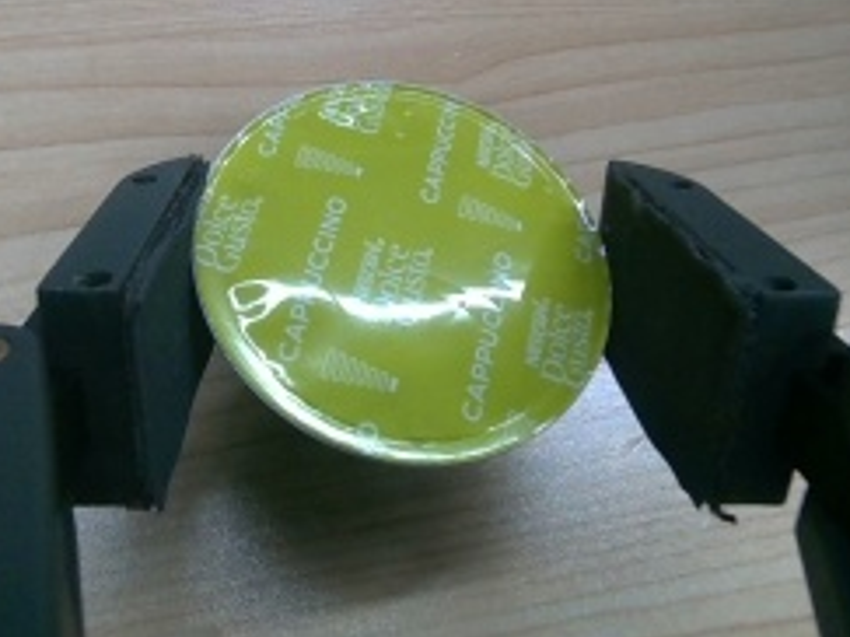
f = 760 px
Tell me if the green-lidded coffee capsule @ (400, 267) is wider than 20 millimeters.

Yep

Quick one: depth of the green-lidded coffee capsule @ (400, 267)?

Approximately 8.8 centimeters

